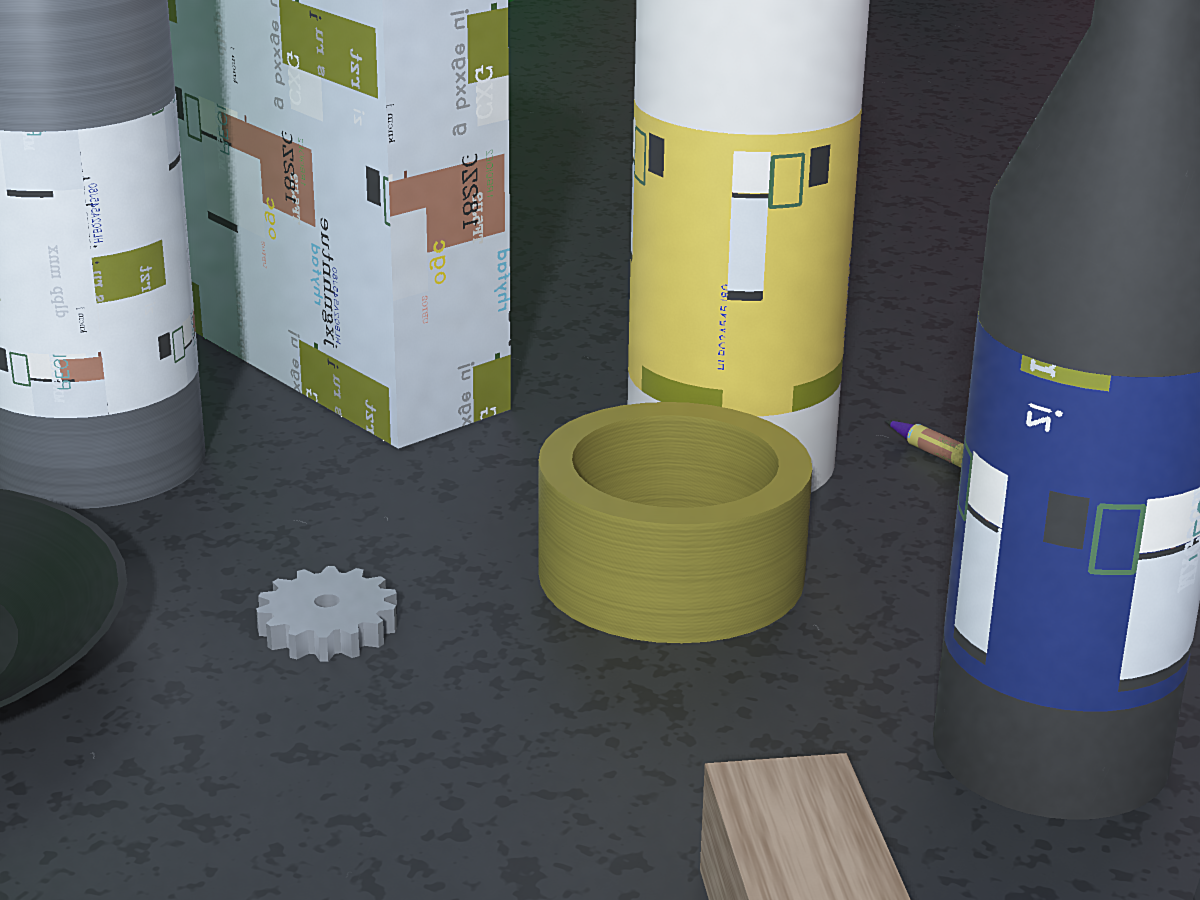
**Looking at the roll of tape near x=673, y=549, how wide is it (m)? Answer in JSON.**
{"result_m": 0.097}

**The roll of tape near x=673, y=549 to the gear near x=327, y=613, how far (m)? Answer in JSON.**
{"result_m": 0.125}

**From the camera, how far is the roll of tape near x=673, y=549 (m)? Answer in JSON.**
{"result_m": 0.678}

